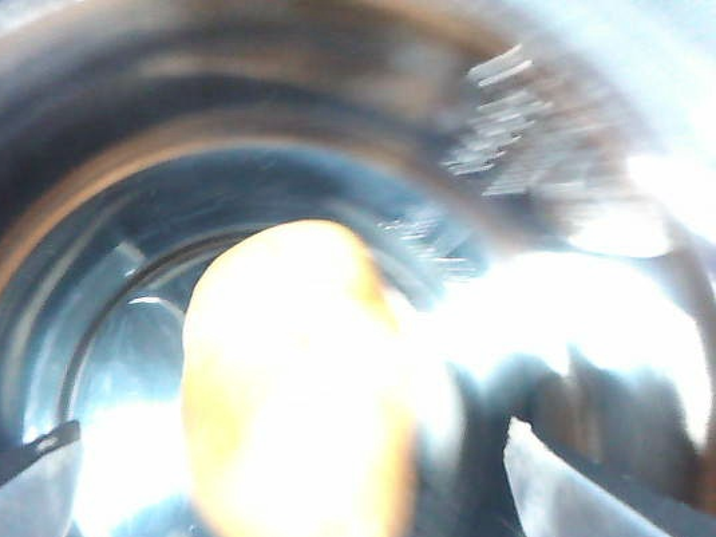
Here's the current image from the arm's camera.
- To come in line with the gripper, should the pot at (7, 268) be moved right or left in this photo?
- right
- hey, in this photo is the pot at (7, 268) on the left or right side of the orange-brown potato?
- left
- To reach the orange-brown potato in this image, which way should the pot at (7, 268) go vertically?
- down
